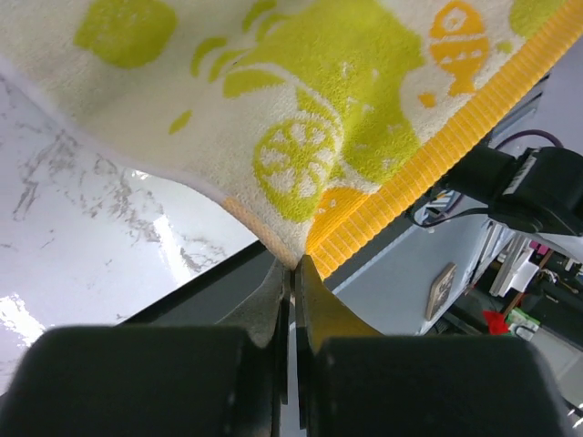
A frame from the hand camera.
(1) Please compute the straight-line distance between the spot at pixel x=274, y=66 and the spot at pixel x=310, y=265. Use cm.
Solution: 7.9 cm.
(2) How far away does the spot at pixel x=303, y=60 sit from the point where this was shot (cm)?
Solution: 14.4 cm.
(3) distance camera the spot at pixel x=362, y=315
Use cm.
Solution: 49.2 cm.
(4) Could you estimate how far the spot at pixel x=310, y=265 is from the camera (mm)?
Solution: 131 mm.
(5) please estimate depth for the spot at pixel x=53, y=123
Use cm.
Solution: 14.3 cm.
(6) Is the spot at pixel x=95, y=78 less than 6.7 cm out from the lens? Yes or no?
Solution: No.
